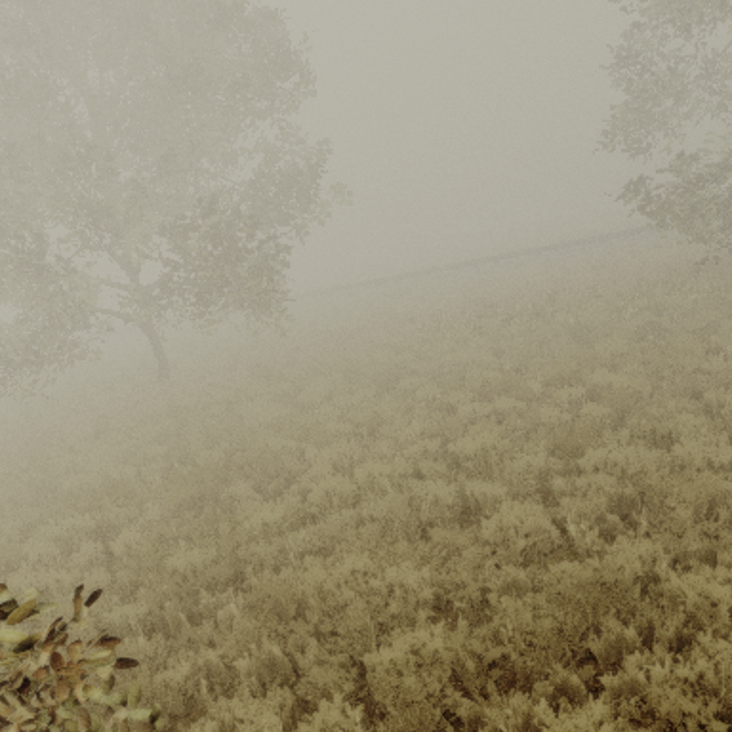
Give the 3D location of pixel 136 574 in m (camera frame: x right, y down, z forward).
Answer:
(-3.11, 2.83, 7.77)

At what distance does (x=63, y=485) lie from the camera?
423 inches

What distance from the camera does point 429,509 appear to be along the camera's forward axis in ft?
25.7

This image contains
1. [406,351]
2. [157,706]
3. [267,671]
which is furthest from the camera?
[406,351]

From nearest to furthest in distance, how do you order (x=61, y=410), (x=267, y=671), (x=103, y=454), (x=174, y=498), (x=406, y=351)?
(x=267, y=671) < (x=174, y=498) < (x=103, y=454) < (x=406, y=351) < (x=61, y=410)

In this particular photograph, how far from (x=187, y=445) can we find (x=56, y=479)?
10.4 feet

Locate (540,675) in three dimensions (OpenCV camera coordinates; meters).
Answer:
(1.37, 2.48, 4.82)

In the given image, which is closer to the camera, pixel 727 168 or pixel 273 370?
pixel 273 370

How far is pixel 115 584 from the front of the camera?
7839 mm

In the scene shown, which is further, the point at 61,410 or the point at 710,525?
the point at 61,410

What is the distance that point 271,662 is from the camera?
548 centimetres

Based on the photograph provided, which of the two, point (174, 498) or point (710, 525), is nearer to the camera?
point (710, 525)

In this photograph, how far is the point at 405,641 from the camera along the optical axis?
199 inches

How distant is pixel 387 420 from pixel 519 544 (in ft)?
17.3

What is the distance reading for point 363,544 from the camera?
671 cm

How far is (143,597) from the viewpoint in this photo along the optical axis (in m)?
6.82

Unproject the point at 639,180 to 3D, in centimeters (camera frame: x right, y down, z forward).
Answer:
(798, -540, 1945)

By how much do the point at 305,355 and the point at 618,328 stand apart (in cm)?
879

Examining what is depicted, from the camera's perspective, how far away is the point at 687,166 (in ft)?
63.0

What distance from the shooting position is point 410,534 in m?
7.32

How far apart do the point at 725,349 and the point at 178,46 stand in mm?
16555

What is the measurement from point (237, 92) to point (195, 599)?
15.9 meters

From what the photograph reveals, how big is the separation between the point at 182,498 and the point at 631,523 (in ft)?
19.9
